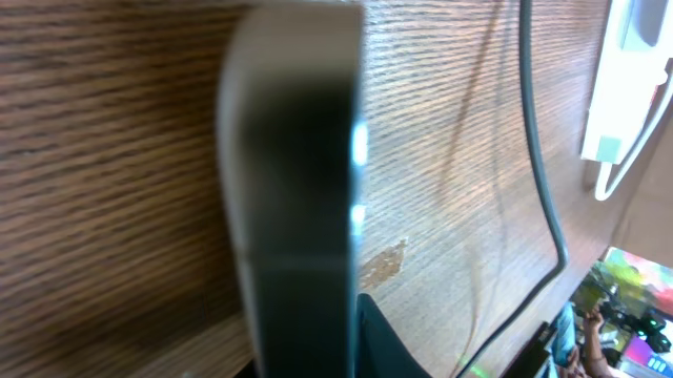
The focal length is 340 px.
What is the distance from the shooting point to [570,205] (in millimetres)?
318

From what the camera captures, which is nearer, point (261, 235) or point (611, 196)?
point (261, 235)

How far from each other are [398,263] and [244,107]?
0.333ft

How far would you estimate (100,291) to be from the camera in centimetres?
6.8

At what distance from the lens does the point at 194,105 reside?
65 millimetres

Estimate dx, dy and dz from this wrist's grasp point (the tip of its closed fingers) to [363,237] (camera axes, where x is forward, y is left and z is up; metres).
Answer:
(0.022, -0.010, 0.017)

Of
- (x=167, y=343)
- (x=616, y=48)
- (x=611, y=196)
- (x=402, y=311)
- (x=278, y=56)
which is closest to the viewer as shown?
(x=278, y=56)

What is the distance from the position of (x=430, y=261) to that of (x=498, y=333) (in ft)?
0.698

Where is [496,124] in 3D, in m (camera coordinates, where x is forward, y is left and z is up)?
(0.157, -0.074, 0.031)

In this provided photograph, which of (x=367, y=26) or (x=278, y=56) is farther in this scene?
(x=367, y=26)

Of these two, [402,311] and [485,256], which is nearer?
[402,311]

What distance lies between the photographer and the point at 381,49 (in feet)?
0.303

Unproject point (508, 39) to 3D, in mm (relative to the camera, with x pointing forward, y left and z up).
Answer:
(138, -70, 61)

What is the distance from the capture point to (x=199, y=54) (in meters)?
0.062

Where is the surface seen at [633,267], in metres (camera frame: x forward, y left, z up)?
(1.890, -1.662, -0.432)

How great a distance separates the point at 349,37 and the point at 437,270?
0.133 metres

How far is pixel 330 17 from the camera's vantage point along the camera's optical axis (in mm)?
70

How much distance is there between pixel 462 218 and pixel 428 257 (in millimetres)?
27

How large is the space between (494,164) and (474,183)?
0.061 ft

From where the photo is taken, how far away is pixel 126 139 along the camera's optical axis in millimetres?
60

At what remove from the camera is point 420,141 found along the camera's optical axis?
12.2 cm

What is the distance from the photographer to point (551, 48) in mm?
168

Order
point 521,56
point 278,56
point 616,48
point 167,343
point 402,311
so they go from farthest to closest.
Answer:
point 616,48, point 402,311, point 521,56, point 167,343, point 278,56

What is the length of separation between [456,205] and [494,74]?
0.194 feet

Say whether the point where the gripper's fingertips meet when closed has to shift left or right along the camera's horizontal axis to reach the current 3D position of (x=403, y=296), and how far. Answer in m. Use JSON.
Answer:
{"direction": "right", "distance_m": 0.031}

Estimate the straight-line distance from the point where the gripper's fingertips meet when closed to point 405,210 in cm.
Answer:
5.1

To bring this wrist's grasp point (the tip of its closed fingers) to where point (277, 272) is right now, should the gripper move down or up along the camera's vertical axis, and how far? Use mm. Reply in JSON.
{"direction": "up", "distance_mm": 19}
